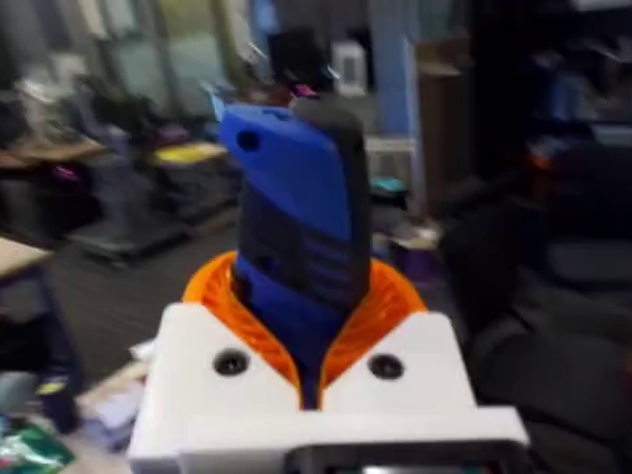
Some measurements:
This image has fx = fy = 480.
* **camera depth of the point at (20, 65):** 207.5 inches.
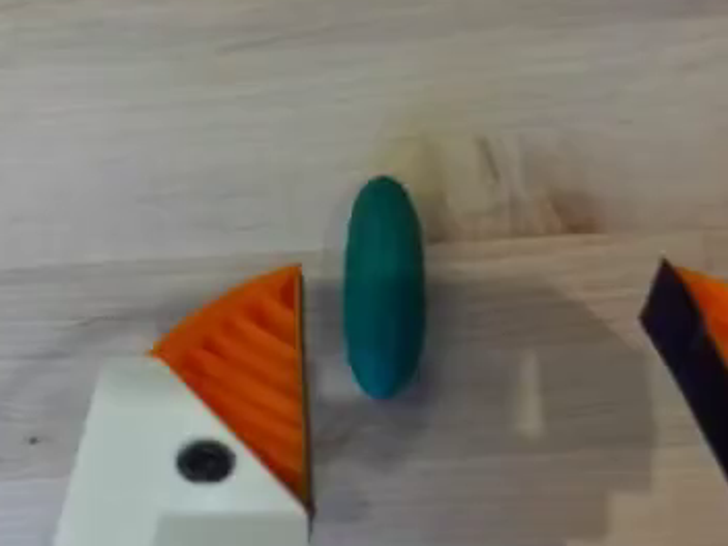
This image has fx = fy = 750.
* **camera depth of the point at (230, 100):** 12.5 inches.
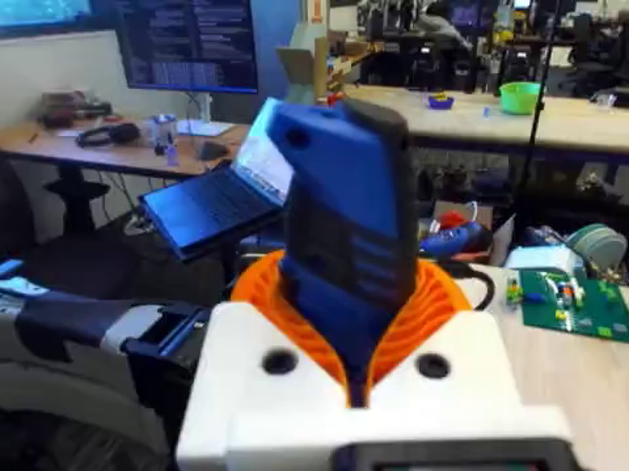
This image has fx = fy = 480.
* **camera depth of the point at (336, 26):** 212.3 inches.
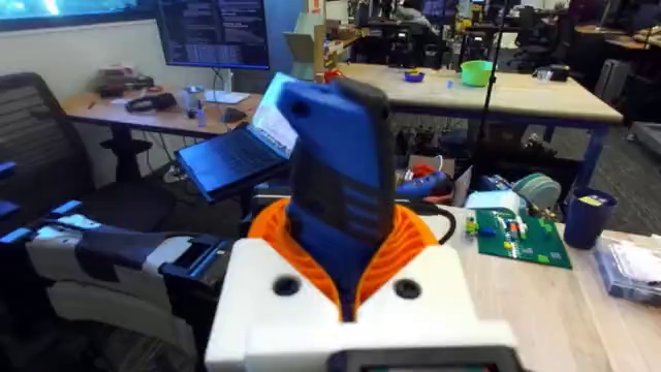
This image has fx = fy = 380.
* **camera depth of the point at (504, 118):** 78.8 inches.
